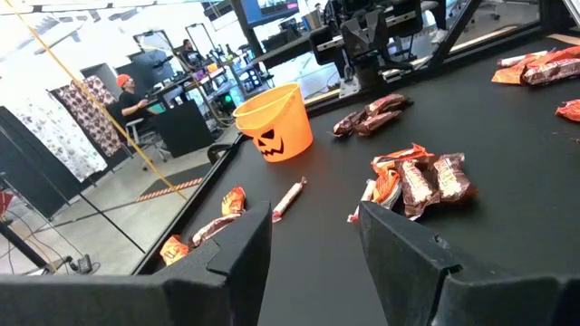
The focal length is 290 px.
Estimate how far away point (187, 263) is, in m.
0.06
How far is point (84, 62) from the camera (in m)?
5.08
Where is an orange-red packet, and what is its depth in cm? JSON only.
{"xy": [174, 249], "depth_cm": 42.2}
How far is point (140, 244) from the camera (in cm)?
257.4
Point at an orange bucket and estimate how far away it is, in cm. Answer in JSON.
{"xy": [270, 117], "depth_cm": 53.3}
